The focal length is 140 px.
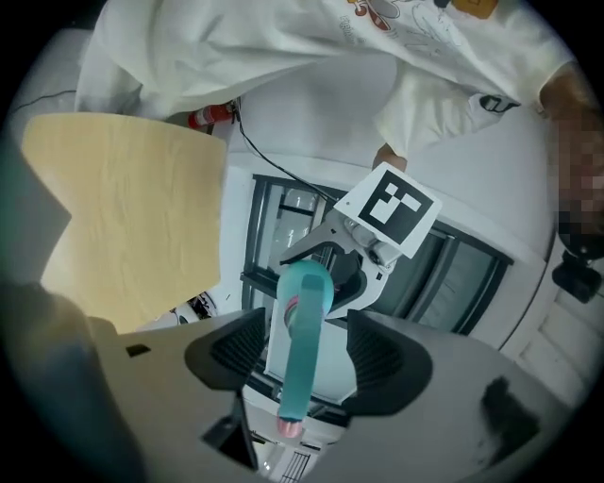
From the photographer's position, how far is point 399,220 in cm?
11.2

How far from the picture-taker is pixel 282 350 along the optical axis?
1491 millimetres

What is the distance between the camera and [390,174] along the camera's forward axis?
0.352 ft

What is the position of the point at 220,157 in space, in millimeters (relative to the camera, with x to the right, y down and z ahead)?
(-310, -312, 424)

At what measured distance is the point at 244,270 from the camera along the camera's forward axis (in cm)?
131.6

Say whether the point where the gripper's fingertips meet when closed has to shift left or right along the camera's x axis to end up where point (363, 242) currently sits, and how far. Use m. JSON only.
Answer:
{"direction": "right", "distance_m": 0.073}

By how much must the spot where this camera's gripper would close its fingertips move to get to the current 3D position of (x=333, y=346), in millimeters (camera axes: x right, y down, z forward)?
(284, 982, 1112)

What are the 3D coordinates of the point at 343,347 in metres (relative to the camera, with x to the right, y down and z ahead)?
(0.373, 1.024, 1.179)

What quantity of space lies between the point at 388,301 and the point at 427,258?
446 mm

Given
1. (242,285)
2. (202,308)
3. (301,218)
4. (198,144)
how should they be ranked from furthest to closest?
(301,218) → (242,285) → (202,308) → (198,144)

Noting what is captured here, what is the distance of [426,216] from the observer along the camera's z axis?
10.2 cm

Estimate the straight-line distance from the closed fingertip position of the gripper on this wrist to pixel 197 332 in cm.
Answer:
7.3

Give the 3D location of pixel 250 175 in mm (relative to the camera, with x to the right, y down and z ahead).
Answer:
(-452, -549, 1057)

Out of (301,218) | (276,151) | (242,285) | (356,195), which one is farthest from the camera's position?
(301,218)

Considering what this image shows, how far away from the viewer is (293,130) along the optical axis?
0.624m

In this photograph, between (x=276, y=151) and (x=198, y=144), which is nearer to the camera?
(x=198, y=144)

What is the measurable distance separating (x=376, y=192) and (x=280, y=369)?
2399mm

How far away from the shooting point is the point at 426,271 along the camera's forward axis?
2.708 ft

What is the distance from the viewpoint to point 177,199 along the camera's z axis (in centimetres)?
34.0

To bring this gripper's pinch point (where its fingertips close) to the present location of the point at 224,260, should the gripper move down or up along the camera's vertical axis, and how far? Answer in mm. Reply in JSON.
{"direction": "down", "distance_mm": 96}

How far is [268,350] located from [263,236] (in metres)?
1.509

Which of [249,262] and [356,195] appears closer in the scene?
[356,195]

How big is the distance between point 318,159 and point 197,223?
59.0cm

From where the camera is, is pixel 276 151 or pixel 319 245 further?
pixel 276 151

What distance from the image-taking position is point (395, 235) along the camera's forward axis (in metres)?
0.117

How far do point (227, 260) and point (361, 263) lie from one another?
121.6 cm

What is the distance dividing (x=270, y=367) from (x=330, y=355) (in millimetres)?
1124
